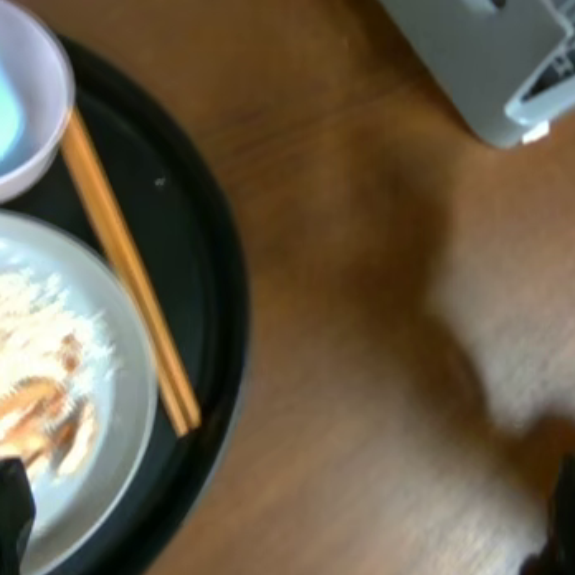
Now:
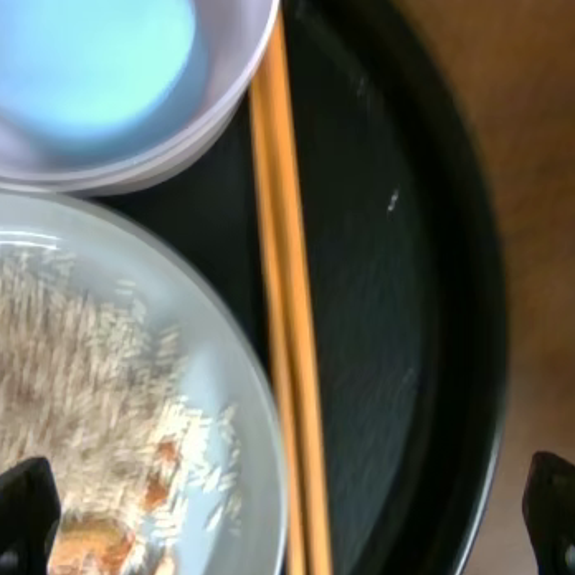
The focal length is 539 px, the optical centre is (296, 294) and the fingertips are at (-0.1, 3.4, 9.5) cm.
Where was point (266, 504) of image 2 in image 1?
[137, 355]
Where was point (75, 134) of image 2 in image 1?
out of view
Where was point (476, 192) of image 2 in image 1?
[201, 165]
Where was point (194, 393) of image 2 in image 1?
[76, 307]
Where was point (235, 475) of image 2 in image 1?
[115, 344]
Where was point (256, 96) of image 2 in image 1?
[63, 143]
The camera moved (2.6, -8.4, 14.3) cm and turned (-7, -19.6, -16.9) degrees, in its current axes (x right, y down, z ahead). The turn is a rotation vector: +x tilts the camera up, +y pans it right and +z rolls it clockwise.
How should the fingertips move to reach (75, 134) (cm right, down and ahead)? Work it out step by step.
Match in image 1: out of view, so can't triangulate
Depth ≈ 15.4 cm
Right of the camera = (x - centre x) · depth / focal length = (75 - 296) · 15.4 / 539 = -6.3 cm
Down from the camera = (y - centre y) · depth / focal length = (134 - 294) · 15.4 / 539 = -4.6 cm
From the fingertips = (right, down, depth) - fingertips = (-6.3, -4.6, 15.4) - (-0.1, 3.4, 9.5) = (-6.2, -8.0, 5.9) cm
Between the fingers? no
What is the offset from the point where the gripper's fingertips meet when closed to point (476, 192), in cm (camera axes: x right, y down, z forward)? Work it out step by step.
Match in image 1: (201, 165)
Lens distortion: small
Without the rotation = (201, 165) rotated by (7, 19.6, 16.9) degrees = (439, 96)
Disparity in y = 96 - 192 = -96 px
Pixels from centre = 96 - 294 = -198 px
Depth = (focal length · move down - pixels from centre · move ahead) / disparity = (539 · (-8.4) - (-198) · 14.3) / (-96) = (-4527.6 - (-2831.4)) / (-96) = -1696.2 / (-96) = 17.7 cm
Right of the camera = (x - centre x) · depth / focal length = (476 - 296) · 17.7 / 539 = 5.9 cm
Down from the camera = (y - centre y) · depth / focal length = (192 - 294) · 17.7 / 539 = -3.3 cm
From the fingertips = (right, down, depth) - fingertips = (5.9, -3.3, 17.7) - (-0.1, 3.4, 9.5) = (6.0, -6.7, 8.2) cm
Between the fingers? no
